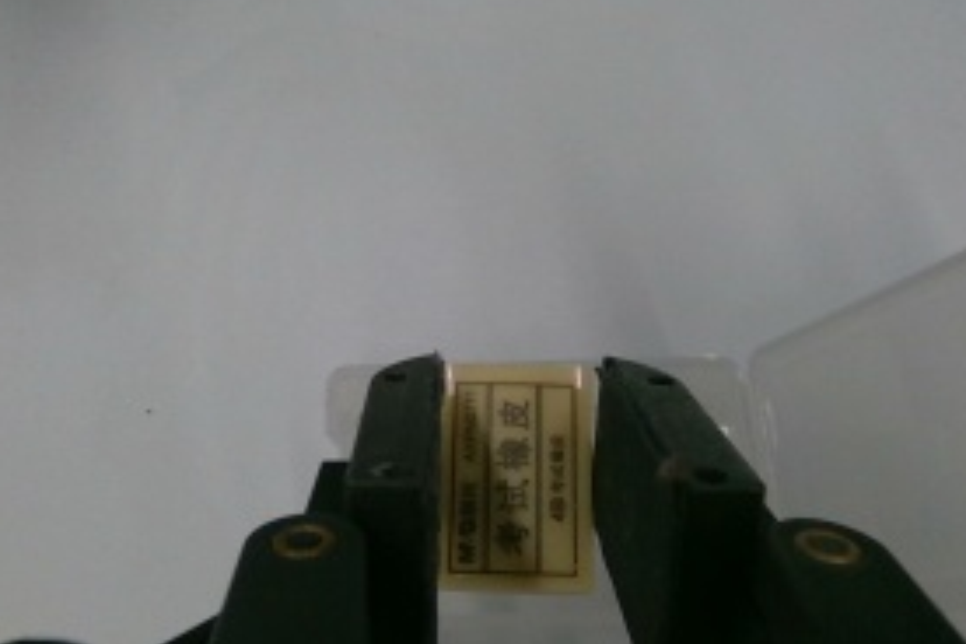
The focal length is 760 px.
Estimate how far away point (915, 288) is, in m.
0.159
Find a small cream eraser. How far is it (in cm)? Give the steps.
Pixel: (519, 407)
Opposite edges: (518, 365), (518, 589)
Apparent size = 589 - 365 = 224 px
Physical size ≈ 2.8 cm
Distance = focal length · physical size / apparent size = 760 · 2.8 / 224 = 9.5 cm
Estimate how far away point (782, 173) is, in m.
0.170
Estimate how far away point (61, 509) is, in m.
0.146
